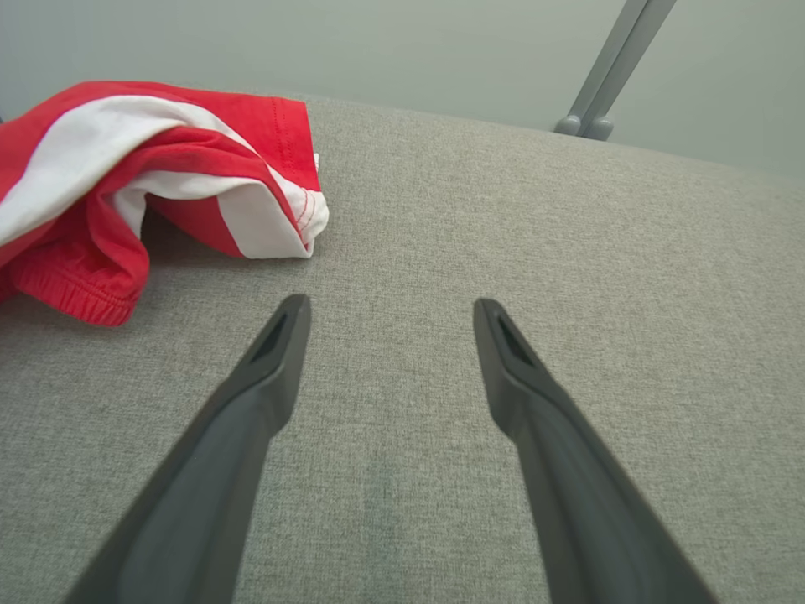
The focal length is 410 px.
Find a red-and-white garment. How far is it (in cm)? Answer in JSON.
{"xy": [8, 221], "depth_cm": 13.3}
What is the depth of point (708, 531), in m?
0.178
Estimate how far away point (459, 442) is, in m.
0.186
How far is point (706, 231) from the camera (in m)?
0.301
